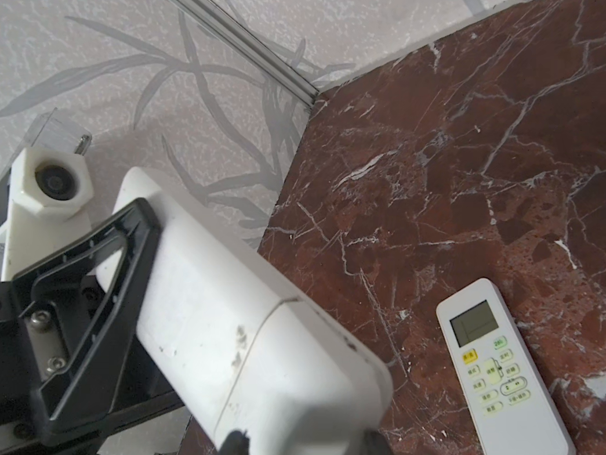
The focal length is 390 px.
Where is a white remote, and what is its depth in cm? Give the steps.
Pixel: (519, 428)
Opposite edges: (466, 399), (535, 366)
Span in pixels = √((535 - 466)² + (399 - 366)²) = 76 px
Actual span ≈ 5.5 cm
Distance from the camera = focal length · actual span / span in pixels = 390 · 5.5 / 76 = 28.2 cm
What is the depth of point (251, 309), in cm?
11.2
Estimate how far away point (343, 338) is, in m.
0.106
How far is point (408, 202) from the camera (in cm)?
46.4
